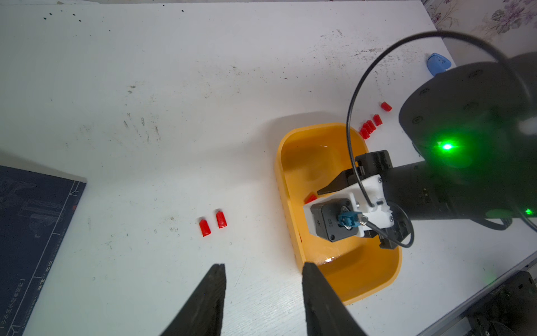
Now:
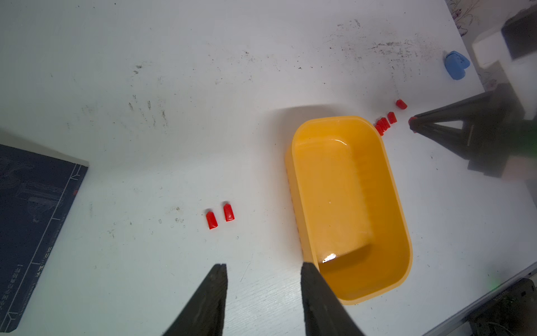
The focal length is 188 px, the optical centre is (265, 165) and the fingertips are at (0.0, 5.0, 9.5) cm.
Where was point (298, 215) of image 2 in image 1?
[289, 220]
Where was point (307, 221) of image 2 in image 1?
[296, 224]
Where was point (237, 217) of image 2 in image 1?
[229, 223]
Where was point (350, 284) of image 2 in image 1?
[344, 285]
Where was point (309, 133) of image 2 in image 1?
[296, 141]
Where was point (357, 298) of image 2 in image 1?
[351, 298]
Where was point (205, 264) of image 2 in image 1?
[200, 270]
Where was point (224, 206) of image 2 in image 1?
[216, 213]
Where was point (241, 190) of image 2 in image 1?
[233, 198]
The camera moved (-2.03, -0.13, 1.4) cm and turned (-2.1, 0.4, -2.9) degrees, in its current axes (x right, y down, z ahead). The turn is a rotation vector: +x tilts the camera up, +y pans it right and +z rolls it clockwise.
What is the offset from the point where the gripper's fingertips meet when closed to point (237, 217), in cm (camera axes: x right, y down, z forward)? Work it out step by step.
Match in image 1: (229, 223)
Lens distortion: small, but non-square pixels can throw off triangulation
Depth by eye ≈ 29.7 cm
Right of the camera ≈ -4.4 cm
Down from the camera ≈ 7.6 cm
Offset = (right, down, depth) − fingertips = (-4.4, 7.6, 29.7) − (0.0, 5.0, 9.5) = (-4.4, 2.6, 20.2) cm
Between the fingers? no
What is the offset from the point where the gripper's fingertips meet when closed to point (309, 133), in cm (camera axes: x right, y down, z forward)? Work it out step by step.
Match in image 1: (296, 141)
Lens distortion: small
Corrected for the turn = (296, 141) rotated by (2.1, -0.4, 2.9) degrees = (296, 136)
Disparity in x = 296 − 309 = -13 px
Pixels from centre = 296 − 265 = 31 px
Depth = (focal length × move right − pixels from centre × move ahead) / disparity = (188 × (-2.03) − 31 × 1.4) / (-13) = (-381.64 − 43.4) / (-13) = -425.04 / (-13) = 32.7 cm
Right of the camera ≈ 7.6 cm
Down from the camera ≈ -5.3 cm
Offset = (right, down, depth) − fingertips = (7.6, -5.3, 32.7) − (0.0, 5.0, 9.5) = (7.6, -10.3, 23.2) cm
Between the fingers? no
